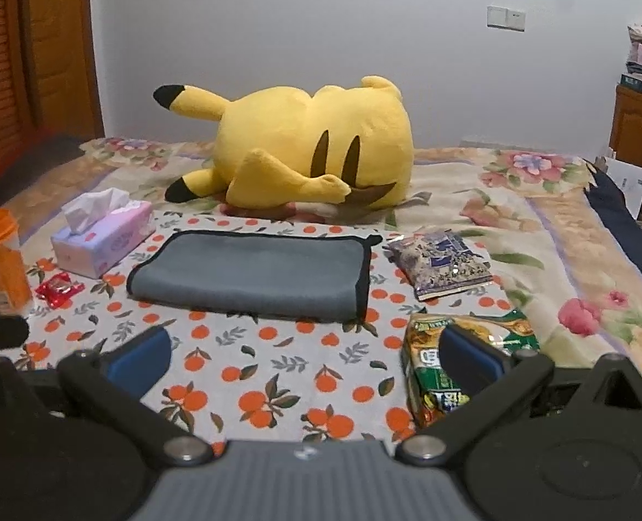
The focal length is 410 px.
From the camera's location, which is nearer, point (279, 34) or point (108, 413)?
point (108, 413)

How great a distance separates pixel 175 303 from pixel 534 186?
83.4 centimetres

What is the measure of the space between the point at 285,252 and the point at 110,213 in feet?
0.94

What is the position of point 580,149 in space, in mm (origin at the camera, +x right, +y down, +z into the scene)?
(1250, -509, 1607)

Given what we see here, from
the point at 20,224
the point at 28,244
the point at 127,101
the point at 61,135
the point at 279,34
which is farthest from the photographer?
the point at 127,101

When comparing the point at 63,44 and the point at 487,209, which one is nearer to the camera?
the point at 487,209

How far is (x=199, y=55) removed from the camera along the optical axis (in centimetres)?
169.8

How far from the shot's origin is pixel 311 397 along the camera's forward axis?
0.38 metres

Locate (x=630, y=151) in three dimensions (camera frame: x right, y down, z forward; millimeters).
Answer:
(1376, -454, 1363)

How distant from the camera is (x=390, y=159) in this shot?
700 millimetres

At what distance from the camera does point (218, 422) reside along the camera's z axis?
344mm

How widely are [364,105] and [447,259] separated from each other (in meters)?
0.33

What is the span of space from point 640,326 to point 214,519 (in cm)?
64.1

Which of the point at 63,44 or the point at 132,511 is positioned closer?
the point at 132,511

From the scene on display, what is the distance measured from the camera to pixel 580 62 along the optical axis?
55.01 inches

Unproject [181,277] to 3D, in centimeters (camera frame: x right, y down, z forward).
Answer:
(-18.2, 2.4, 51.0)

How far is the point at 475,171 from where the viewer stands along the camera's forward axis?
36.67 inches

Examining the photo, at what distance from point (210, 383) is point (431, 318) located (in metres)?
0.23

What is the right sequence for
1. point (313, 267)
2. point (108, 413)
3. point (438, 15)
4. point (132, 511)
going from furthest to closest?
point (438, 15), point (313, 267), point (108, 413), point (132, 511)

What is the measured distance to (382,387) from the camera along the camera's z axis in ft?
1.25

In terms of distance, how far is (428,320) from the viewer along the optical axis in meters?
0.41

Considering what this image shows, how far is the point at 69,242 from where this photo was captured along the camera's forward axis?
51.0 centimetres

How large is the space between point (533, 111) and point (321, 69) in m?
0.99
